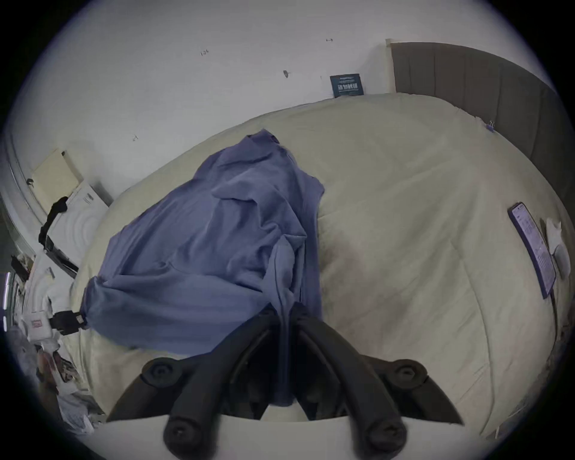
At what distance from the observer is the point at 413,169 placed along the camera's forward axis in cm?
20.3

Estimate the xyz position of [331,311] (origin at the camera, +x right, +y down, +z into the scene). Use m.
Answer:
(0.039, 0.070, 0.134)

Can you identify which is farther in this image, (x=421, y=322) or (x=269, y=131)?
(x=269, y=131)

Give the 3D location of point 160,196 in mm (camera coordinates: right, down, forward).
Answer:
(-383, -104, 416)

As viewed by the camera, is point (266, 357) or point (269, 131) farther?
point (269, 131)

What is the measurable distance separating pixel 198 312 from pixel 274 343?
0.404 ft

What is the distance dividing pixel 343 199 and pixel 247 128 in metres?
0.572

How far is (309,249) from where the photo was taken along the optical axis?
0.167 m

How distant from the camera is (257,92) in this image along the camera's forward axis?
673 millimetres

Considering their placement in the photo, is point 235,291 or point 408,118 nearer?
point 235,291

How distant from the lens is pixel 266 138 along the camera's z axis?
12.83 inches

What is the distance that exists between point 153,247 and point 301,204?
0.906 ft

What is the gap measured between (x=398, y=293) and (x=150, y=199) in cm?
66.2

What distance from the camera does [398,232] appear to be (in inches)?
6.21

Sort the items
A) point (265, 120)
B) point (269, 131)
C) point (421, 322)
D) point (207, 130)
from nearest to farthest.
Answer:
point (421, 322) → point (269, 131) → point (265, 120) → point (207, 130)

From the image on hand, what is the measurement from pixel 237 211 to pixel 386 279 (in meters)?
0.193

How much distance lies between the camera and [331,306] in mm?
137

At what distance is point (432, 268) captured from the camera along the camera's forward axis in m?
0.123

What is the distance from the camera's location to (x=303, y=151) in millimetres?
307

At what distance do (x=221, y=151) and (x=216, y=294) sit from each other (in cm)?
31.5

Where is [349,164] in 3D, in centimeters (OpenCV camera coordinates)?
(9.8, -10.5, 24.7)

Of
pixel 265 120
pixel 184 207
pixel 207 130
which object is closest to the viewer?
pixel 184 207

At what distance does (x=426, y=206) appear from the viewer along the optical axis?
16.3 centimetres
